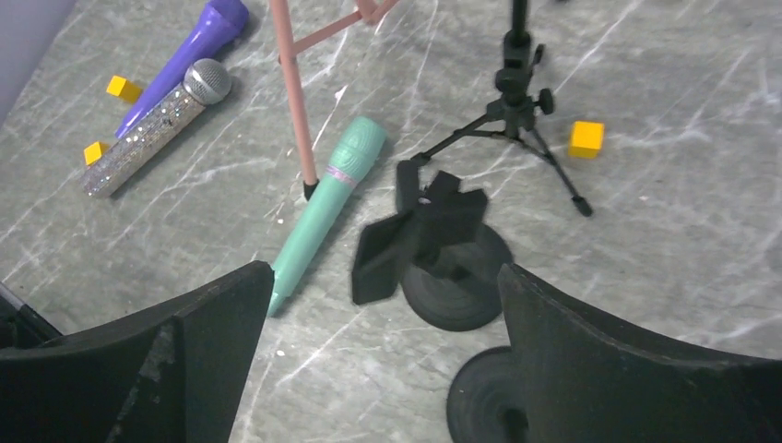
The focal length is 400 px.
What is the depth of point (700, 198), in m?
0.354
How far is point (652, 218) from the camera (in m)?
0.361
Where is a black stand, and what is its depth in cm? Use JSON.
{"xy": [512, 110], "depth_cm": 32.3}
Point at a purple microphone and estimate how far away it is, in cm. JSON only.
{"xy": [219, 28], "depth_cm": 49.0}
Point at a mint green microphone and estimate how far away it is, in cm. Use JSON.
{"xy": [357, 151], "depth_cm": 40.2}
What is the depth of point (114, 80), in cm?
52.8
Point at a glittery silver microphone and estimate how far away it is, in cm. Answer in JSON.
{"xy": [202, 89], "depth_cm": 47.0}
